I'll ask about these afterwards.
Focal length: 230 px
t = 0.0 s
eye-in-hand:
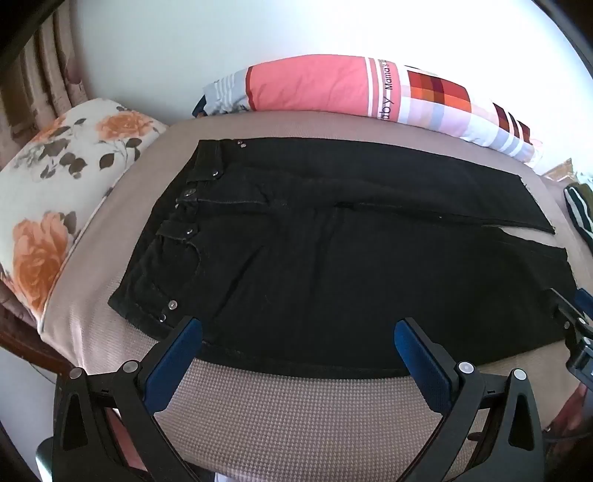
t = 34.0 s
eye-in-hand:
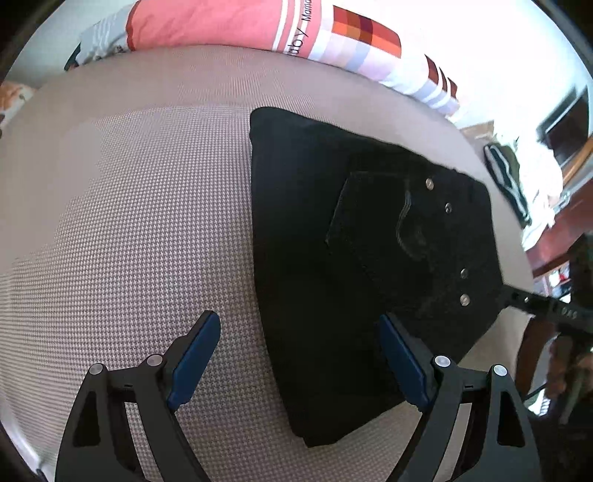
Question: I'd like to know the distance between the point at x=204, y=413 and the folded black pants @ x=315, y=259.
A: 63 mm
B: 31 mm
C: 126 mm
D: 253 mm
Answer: C

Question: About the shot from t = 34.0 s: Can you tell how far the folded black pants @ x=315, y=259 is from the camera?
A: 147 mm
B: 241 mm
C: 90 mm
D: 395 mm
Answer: A

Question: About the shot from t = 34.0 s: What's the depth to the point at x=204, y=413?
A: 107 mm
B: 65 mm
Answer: A

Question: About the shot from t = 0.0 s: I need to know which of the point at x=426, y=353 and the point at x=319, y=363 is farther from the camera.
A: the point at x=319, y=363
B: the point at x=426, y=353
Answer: A

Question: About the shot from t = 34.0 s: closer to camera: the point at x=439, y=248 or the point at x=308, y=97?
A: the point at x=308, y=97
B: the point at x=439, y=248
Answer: B

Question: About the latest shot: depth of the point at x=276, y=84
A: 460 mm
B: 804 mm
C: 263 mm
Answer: C

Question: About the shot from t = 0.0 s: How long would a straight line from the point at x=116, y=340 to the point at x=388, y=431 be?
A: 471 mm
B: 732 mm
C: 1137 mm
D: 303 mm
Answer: D

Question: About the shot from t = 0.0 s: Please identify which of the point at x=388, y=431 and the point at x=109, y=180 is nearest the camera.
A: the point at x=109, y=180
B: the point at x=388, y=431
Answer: B

